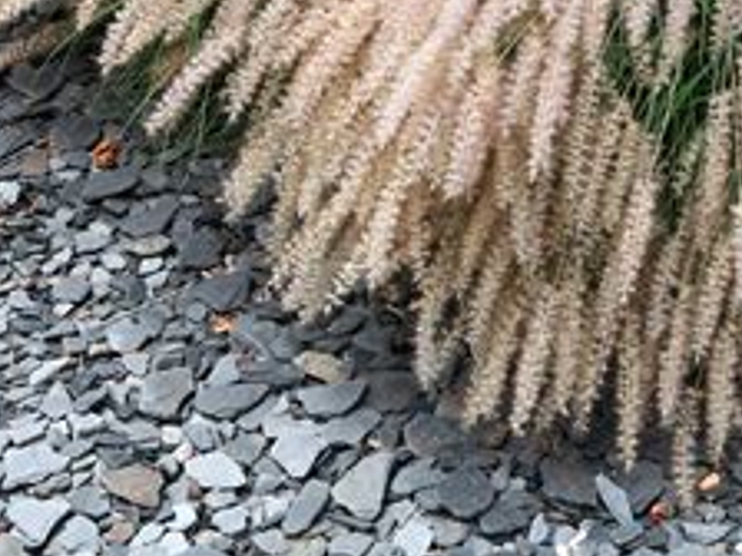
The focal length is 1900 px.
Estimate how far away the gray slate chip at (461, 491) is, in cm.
258.6
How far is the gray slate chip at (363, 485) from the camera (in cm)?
258.8
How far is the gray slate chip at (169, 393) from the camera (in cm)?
270.7
